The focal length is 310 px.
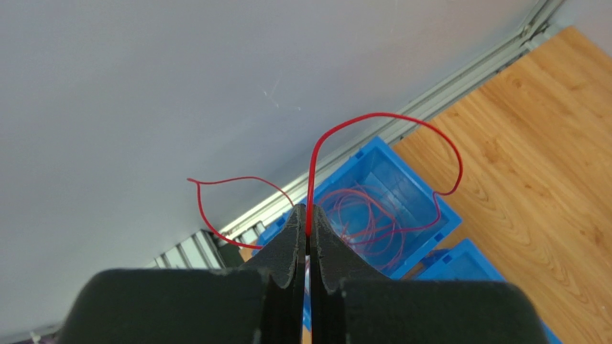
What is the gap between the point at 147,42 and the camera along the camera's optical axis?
19.3 centimetres

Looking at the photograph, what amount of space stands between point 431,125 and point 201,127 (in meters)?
0.391

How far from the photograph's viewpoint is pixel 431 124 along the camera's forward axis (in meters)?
0.529

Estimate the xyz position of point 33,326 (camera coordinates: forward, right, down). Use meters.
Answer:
(0.453, -0.407, 0.222)

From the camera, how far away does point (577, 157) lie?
488 mm

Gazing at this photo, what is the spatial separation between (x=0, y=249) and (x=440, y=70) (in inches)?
24.44

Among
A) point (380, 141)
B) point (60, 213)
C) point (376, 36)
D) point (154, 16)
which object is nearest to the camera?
point (154, 16)

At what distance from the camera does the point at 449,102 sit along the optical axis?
1.828ft

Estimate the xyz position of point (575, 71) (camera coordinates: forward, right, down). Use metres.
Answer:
(0.526, 0.454, -0.177)

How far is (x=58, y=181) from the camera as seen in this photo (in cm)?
24.8

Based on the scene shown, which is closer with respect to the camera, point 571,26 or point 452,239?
point 452,239

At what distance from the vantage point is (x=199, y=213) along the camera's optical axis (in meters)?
0.462

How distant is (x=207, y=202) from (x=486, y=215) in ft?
1.391

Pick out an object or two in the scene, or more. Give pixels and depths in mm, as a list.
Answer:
- bin (420, 192): 395 mm

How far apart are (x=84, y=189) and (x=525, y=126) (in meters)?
0.613

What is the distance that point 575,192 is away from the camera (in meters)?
0.474

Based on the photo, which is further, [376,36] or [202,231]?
[202,231]

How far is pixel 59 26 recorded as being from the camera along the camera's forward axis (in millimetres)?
158
